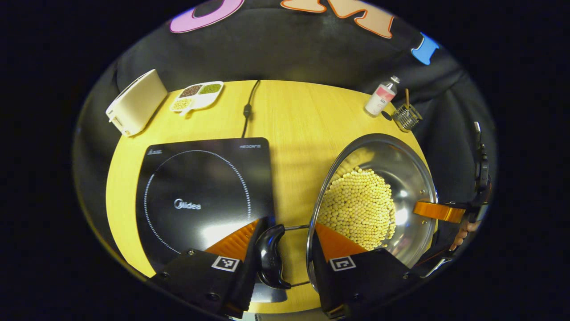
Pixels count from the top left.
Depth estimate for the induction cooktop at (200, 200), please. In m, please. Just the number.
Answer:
0.175
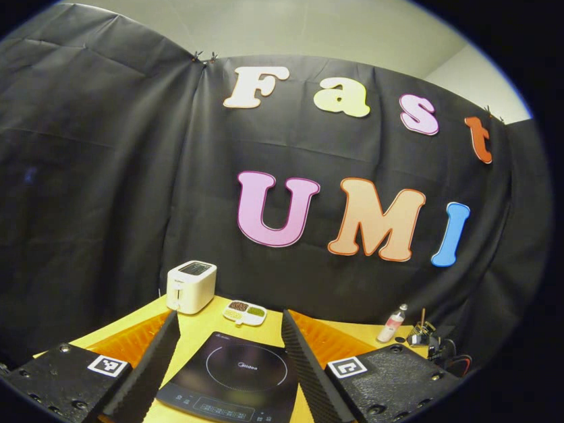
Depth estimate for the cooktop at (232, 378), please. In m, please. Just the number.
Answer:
0.332
